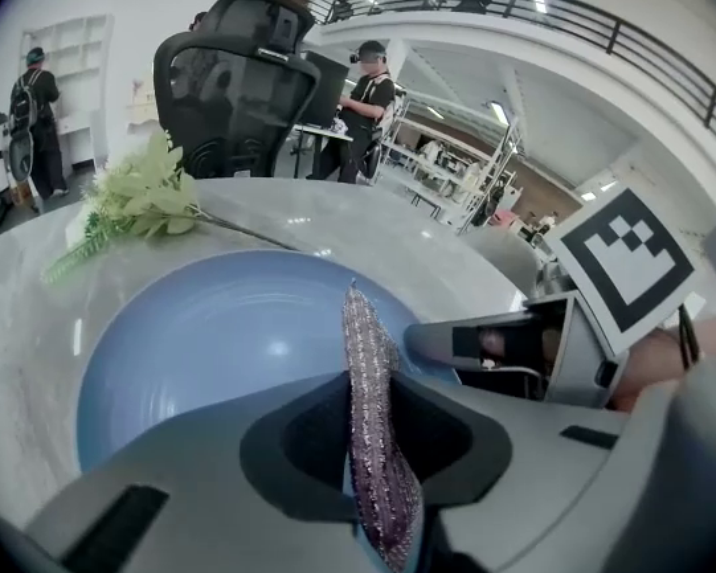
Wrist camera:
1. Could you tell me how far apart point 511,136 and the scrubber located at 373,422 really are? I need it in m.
Approximately 2.987 m.
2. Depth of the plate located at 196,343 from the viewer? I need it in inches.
Approximately 4.9 in.
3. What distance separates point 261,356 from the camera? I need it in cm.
Approximately 14.0 cm.
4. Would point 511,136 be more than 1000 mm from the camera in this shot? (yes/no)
Yes.
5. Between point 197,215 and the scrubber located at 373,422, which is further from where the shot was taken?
Point 197,215.
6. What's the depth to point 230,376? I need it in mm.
Approximately 123 mm.
